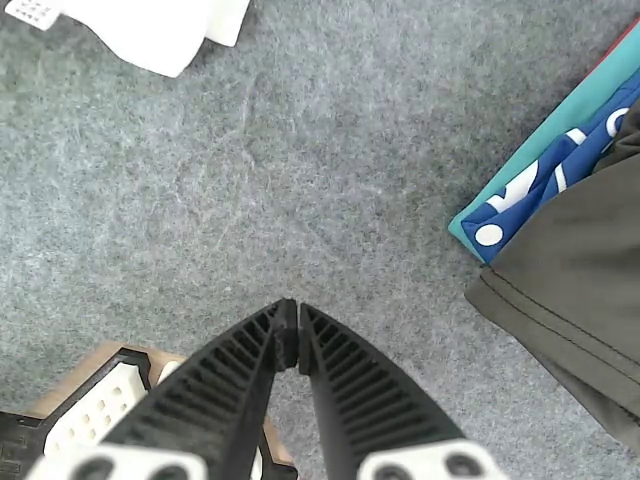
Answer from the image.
What is the true 3D distance from point (545,23) to point (359,240)? In m, please.
Answer:
0.136 meters.
What's the camera depth reading for point (316,191)? In m, please.
Answer:
0.224 meters.
For this image, determine the depth of point (628,391). In m, please.
Answer:
0.190 meters.
Does point (587,274) lie farther from the camera than point (122,403)? Yes or no?
Answer:
No.
